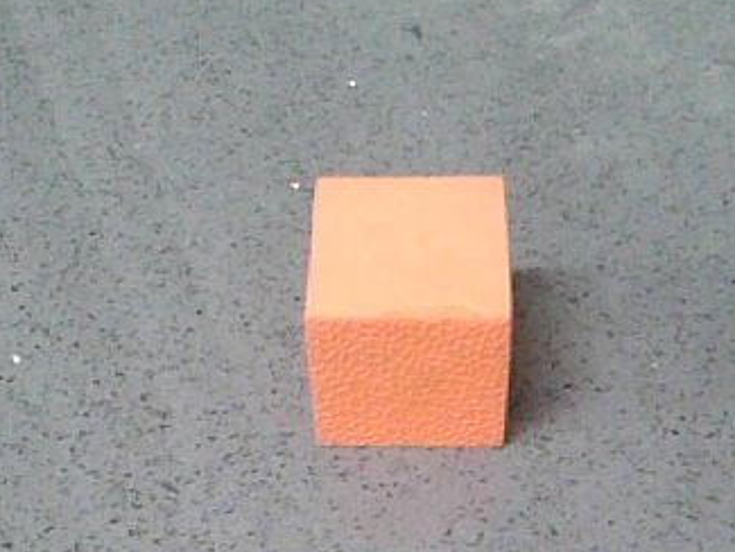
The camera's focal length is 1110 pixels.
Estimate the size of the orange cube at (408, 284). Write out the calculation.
Real span ≈ 8.3 cm
Opposite edges: (408, 177), (408, 444)
Span in pixels = 444 - 177 = 267 px
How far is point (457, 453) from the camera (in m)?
0.355
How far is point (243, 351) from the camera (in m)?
0.386
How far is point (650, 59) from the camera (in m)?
0.484
